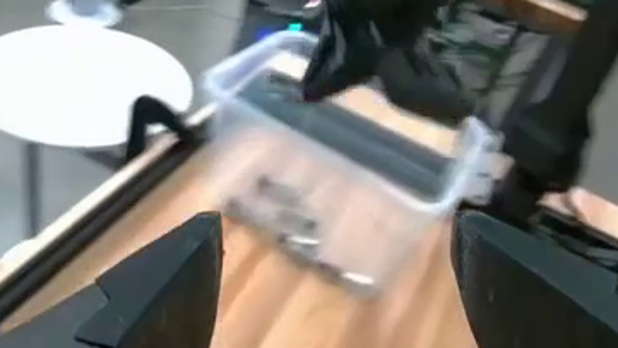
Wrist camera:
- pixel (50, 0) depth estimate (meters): 2.61
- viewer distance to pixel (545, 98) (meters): 0.65
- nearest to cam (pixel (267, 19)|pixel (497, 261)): pixel (497, 261)
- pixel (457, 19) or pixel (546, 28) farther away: pixel (457, 19)
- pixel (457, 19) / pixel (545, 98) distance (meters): 2.56
